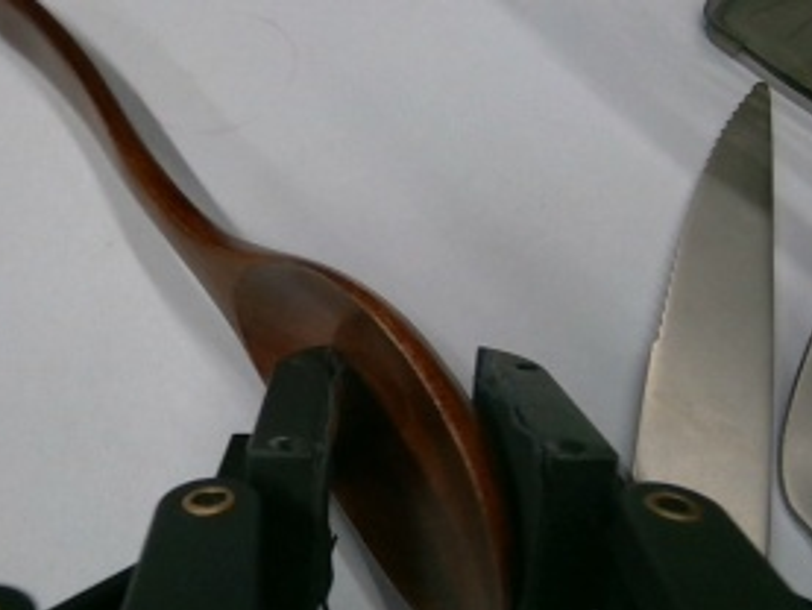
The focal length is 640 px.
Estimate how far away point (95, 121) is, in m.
0.145
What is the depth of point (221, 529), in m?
0.060
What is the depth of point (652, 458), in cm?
10.7
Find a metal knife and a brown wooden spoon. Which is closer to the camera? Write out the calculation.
Metal knife: pixel (705, 432), depth: about 10.7 cm
Brown wooden spoon: pixel (447, 558), depth: about 7.8 cm
Comparison: 7.8 < 10.7
Closer: brown wooden spoon
